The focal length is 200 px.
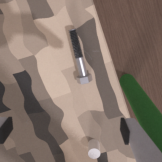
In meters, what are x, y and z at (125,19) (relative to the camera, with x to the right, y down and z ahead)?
(0.238, -0.334, 1.076)

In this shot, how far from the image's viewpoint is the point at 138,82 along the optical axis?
1185mm

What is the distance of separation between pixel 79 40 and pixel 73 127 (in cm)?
11.1

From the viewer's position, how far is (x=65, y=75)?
0.237m

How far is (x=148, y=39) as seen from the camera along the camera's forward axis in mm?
1106

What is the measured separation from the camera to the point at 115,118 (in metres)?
0.253

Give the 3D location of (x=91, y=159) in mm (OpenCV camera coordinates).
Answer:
(15, 108, 273)

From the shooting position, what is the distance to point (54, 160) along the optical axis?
0.276 m

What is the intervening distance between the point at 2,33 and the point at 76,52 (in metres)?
0.086

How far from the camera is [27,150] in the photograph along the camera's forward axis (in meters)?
0.271

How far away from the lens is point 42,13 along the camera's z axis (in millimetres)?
216

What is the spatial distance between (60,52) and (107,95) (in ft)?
0.249

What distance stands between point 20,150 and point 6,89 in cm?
8.8

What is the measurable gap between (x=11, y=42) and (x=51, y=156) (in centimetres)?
15.9

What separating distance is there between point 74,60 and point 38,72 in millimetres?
45

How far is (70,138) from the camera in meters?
0.264

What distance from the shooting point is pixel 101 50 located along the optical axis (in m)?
0.227

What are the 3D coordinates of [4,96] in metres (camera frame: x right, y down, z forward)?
(-0.094, 0.019, 0.248)
